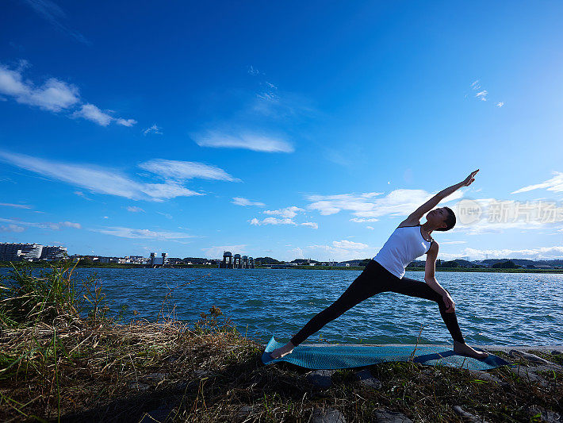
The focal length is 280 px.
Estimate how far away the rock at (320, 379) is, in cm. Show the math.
Opposite edges: (306, 378), (331, 378)
True size ≈ 27.3 cm
Size in the image = 331 - 306 = 25 px
Distance from the camera = focal length · true size / size in the image = 280 · 27.3 / 25 = 305.8 cm
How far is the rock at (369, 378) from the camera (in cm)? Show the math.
Opposite edges: (359, 370), (378, 389)
True size ≈ 27.2 cm
Size in the image = √((378 - 359)² + (389 - 370)²) = 27 px
Distance from the camera = focal length · true size / size in the image = 280 · 27.2 / 27 = 282.1 cm
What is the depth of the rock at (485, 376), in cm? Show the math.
Opposite edges: (470, 372), (501, 380)
True size ≈ 35.7 cm
Size in the image = √((501 - 470)² + (380 - 372)²) = 32 px
Distance from the camera = focal length · true size / size in the image = 280 · 35.7 / 32 = 312.4 cm
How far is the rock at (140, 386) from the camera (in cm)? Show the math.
Opposite edges: (129, 384), (149, 388)
True size ≈ 18.9 cm
Size in the image = √((149 - 129)² + (388 - 384)²) = 20 px
Distance from the camera = focal length · true size / size in the image = 280 · 18.9 / 20 = 264.6 cm
